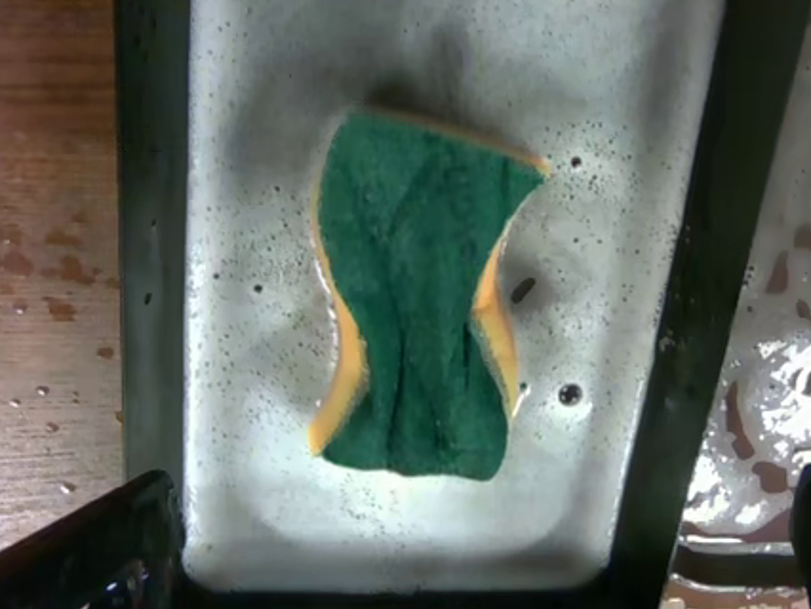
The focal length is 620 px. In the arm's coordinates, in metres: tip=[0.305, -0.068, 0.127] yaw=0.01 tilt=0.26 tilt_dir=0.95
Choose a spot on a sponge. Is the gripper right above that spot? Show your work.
Sponge: pixel (423, 189)
Going straight down, the gripper lands at: (438, 311)
Offset right in the picture: about -0.004 m
Offset up in the picture: about 0.038 m
Picture right, in the arm's axes = (cos(yaw), sin(yaw)) = (cos(0.01), sin(0.01)) = (1.000, 0.010)
Picture up, in the arm's axes = (-sin(yaw), cos(yaw)) = (-0.010, 1.000)
Move = offset right * picture right + offset up * picture up = -0.004 * (1.000, 0.010) + 0.038 * (-0.010, 1.000) = (-0.004, 0.038) m
Target = tip + move = (0.305, -0.068) + (-0.004, 0.038) = (0.301, -0.030) m
Distance to move = sqrt((-0.004)^2 + 0.038^2) = 0.038 m
Lined up (within 0.02 m)? 0.038 >= 0.02, so no
